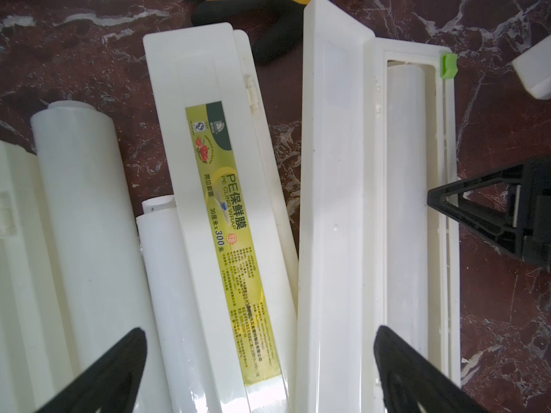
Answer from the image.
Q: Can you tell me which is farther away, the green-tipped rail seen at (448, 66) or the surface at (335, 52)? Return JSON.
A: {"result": "green-tipped rail seen at (448, 66)"}
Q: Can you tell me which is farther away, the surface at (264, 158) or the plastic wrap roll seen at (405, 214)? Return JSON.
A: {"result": "plastic wrap roll seen at (405, 214)"}
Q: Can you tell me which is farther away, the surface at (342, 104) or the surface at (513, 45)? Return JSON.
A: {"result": "surface at (513, 45)"}
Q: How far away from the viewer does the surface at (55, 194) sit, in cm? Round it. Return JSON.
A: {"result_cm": 19}
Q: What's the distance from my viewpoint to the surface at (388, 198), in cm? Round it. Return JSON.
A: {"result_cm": 23}
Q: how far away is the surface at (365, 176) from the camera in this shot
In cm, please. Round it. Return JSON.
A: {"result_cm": 21}
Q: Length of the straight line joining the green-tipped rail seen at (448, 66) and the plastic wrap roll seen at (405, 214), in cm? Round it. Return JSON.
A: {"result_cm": 14}
